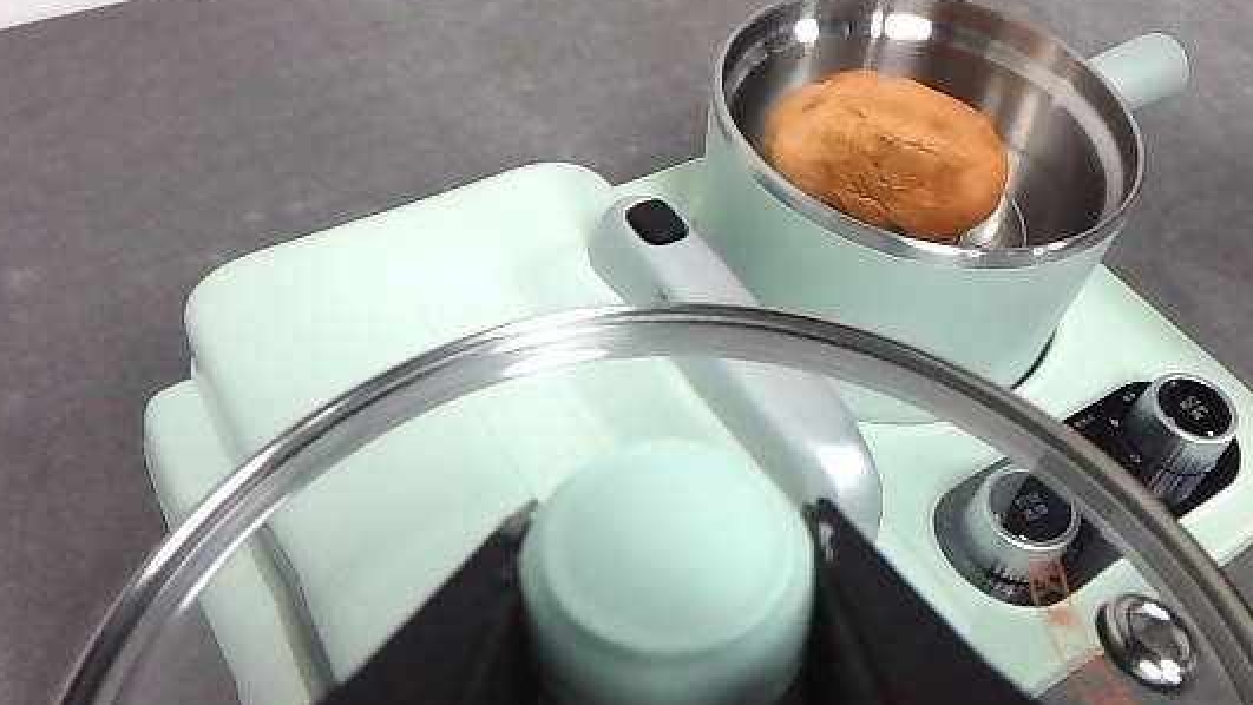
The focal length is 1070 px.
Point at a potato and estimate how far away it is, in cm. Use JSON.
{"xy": [886, 149], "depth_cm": 39.4}
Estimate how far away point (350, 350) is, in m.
0.360
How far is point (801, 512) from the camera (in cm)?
11.6
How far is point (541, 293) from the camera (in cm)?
38.7
